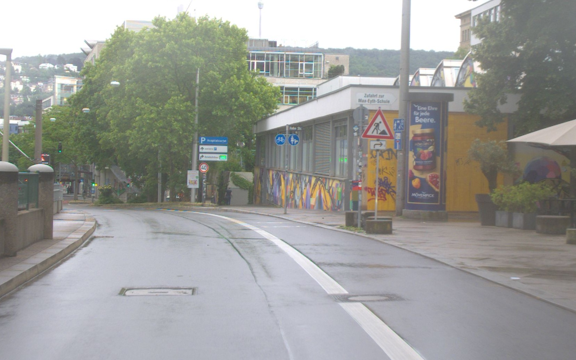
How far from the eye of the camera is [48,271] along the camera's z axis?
657 inches

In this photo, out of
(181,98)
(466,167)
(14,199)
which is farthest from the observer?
(181,98)

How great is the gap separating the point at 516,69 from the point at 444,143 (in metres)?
3.29

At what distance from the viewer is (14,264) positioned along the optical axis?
16.5m

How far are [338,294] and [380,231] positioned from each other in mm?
13240

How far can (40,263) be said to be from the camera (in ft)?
54.5

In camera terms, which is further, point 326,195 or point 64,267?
point 326,195

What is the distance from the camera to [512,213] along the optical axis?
31.9 metres

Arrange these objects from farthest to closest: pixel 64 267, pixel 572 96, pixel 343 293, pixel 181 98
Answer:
pixel 181 98 > pixel 572 96 > pixel 64 267 > pixel 343 293

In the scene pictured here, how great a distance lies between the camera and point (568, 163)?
146 ft

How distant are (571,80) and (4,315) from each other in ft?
94.6

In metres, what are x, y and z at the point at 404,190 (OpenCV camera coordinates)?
(4.22, 0.39, 43.57)

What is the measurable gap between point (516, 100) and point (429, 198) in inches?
169

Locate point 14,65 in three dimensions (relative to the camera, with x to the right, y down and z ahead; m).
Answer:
(-4.52, -1.88, 19.75)

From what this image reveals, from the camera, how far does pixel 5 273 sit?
15.1 metres

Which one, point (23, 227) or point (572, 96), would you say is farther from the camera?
point (572, 96)

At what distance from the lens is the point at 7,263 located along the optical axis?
16623 mm

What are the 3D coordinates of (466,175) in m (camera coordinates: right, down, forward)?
(6.49, -0.17, 43.76)

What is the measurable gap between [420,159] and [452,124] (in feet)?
5.01

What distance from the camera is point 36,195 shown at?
2080 cm

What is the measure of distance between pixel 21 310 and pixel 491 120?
94.4ft

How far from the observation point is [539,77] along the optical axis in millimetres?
39102

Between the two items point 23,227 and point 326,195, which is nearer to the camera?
point 23,227
